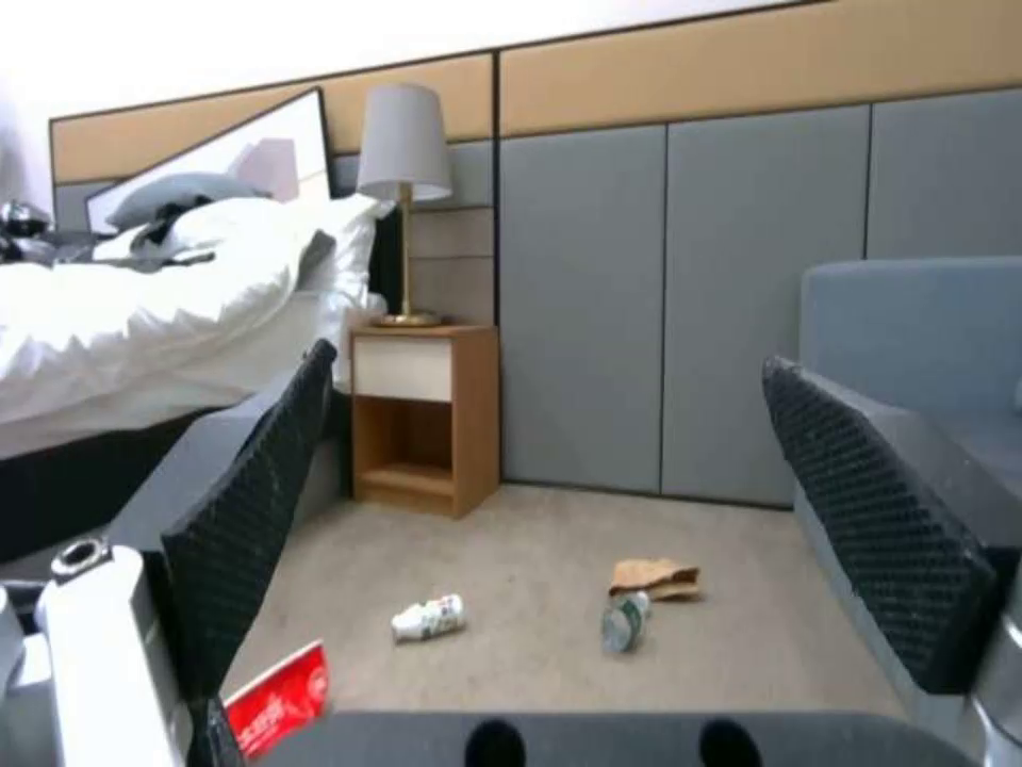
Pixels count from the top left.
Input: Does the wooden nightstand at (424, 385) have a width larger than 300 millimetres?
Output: Yep.
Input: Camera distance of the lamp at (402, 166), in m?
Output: 1.548 metres.
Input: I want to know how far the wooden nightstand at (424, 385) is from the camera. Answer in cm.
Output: 152.1 centimetres.
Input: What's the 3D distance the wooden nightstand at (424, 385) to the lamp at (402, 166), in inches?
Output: 19.4 inches.
